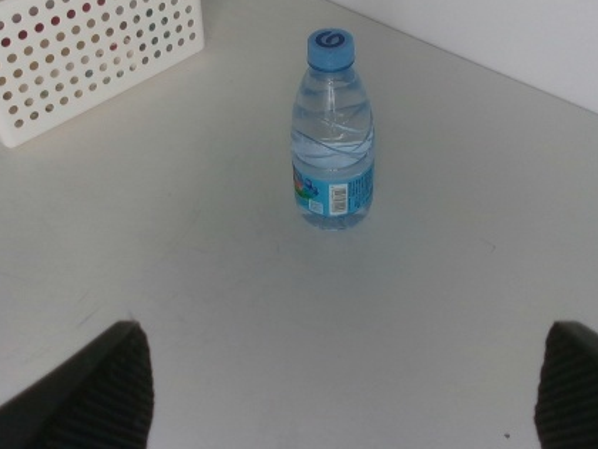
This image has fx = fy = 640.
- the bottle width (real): 57 millimeters
